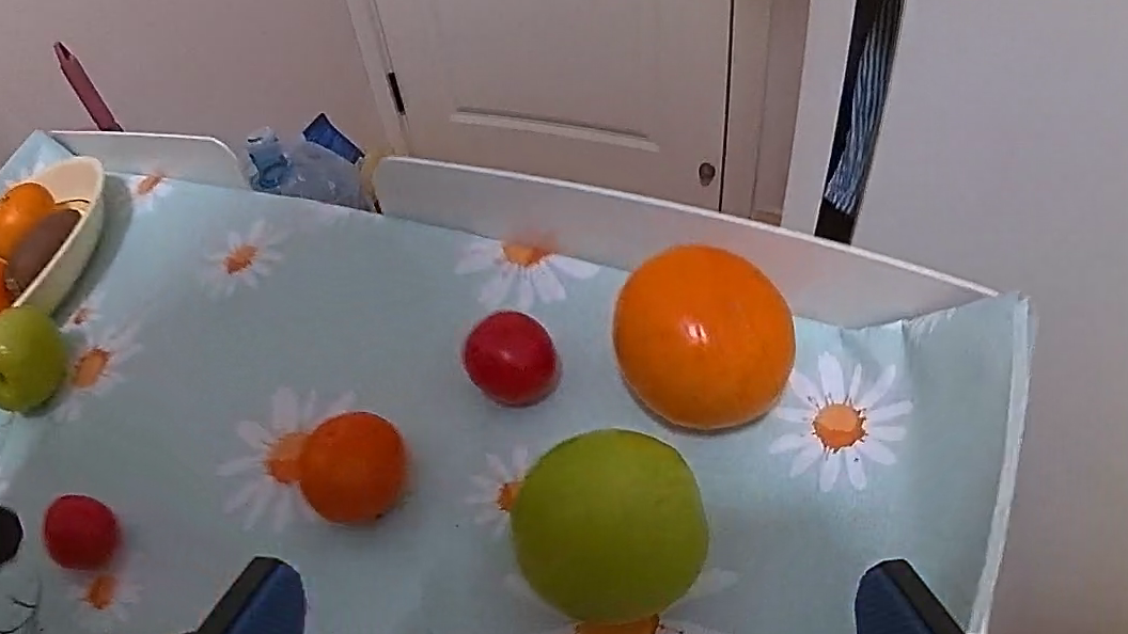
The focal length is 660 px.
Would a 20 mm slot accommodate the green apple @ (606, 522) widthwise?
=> No.
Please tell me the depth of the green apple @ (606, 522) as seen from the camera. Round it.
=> The green apple @ (606, 522) sits about 16 cm away.
